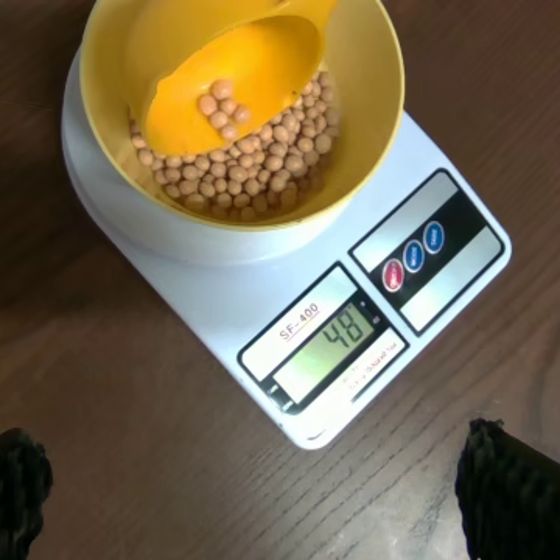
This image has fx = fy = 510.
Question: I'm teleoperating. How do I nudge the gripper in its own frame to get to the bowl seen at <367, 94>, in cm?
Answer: Right: 4.7 centimetres, up: 5.0 centimetres, forward: 15.0 centimetres.

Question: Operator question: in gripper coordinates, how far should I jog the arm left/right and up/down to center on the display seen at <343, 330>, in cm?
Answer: Right: 4.2 centimetres, down: 5.6 centimetres.

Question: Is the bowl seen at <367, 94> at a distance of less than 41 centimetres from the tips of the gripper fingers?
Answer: Yep.

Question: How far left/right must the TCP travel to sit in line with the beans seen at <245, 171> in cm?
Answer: Left: 0.4 centimetres.

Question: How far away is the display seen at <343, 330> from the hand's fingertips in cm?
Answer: 15.4 centimetres.

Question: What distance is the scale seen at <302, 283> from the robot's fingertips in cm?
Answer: 15.0 centimetres.

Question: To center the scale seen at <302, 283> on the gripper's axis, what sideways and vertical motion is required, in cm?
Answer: Right: 2.3 centimetres, down: 3.5 centimetres.

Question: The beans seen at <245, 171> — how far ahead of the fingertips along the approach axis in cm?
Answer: 14.2 centimetres.

